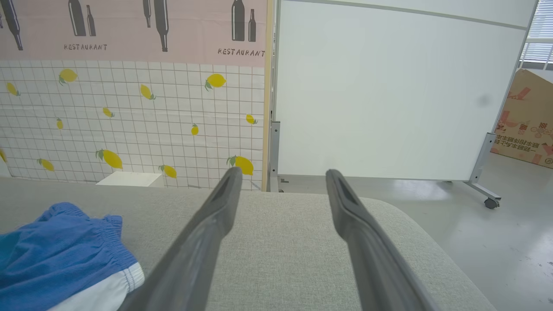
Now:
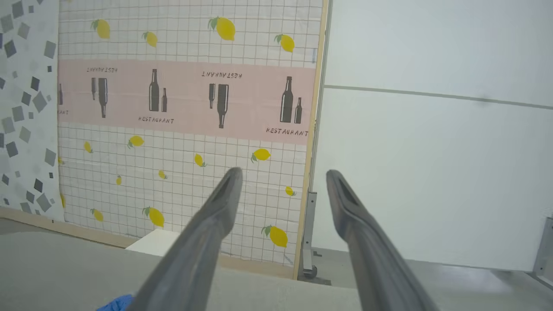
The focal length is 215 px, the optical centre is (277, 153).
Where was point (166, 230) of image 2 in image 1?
[127, 171]
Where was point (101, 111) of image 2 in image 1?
[15, 41]
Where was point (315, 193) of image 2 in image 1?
[278, 122]
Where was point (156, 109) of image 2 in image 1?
[83, 33]
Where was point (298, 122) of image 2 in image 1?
[253, 39]
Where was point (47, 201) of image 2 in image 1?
out of view
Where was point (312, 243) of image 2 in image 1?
[278, 170]
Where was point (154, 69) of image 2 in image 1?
out of view
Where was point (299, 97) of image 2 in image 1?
[251, 9]
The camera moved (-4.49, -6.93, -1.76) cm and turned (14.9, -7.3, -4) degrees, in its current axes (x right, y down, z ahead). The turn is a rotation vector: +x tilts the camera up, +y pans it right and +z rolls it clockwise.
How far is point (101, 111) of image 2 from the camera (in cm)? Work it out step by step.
Same point in image 1: (15, 41)
Lens distortion: too large to triangulate
Depth ≈ 97.4 cm
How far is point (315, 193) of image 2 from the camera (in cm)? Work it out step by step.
Same point in image 1: (278, 122)
Lens distortion: small
Corrected for the turn = (278, 122) rotated by (-14.9, 7.3, 4) degrees = (306, 179)
Disparity in y = 179 - 193 = -14 px
Pixels from centre = 179 - 153 = 26 px
Depth = (focal length × move down - pixels from centre × move ahead) / disparity = (215 × (-6.93) - 26 × (-1.76)) / (-14) = (-1489.95 - (-45.76)) / (-14) = -1444.19 / (-14) = 103.2 cm
